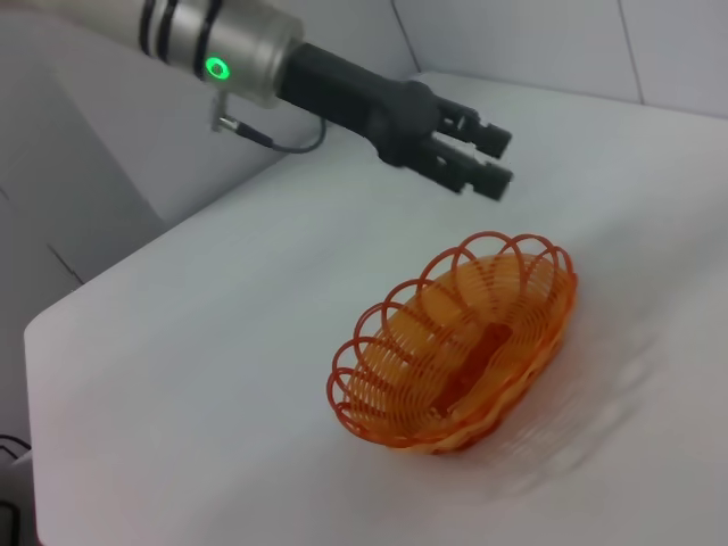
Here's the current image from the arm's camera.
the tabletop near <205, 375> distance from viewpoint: 22.1 in
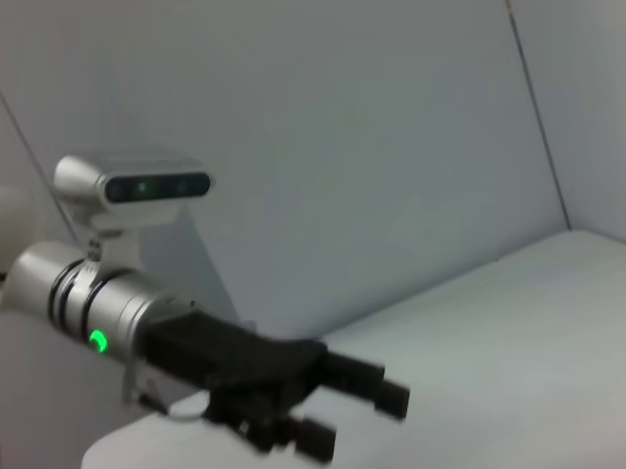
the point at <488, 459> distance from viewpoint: 19.8 in
